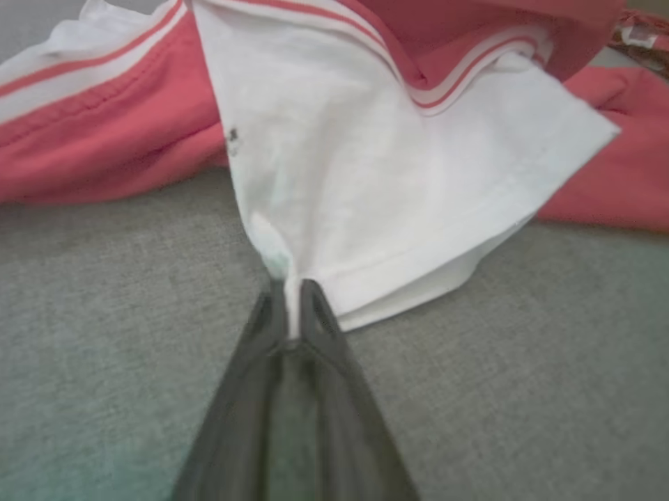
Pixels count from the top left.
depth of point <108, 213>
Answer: 9.3 cm
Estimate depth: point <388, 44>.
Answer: 13.8 cm
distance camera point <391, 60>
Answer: 13.0 cm
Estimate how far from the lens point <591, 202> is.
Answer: 14.6 cm
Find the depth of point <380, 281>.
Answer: 10.1 cm
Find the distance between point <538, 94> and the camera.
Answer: 11.8 cm
